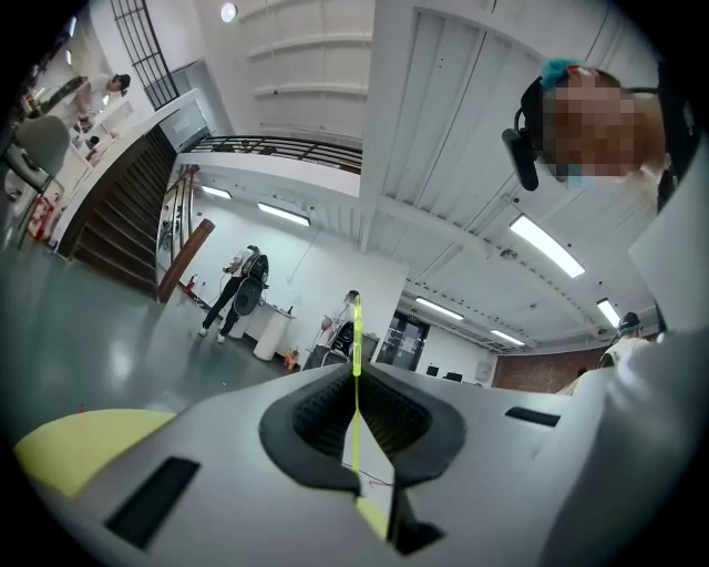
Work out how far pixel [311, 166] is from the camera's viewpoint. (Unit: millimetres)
Roughly 2120 millimetres from the viewpoint.
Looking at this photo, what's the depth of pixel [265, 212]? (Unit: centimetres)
It's 336.0 centimetres away.
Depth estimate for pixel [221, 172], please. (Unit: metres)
I'd say 2.364 metres.
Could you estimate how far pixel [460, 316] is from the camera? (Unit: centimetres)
Roughly 317.7 centimetres from the viewpoint.
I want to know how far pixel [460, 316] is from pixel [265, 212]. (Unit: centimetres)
Just about 485.4 centimetres.
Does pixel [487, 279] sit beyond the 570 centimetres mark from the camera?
No
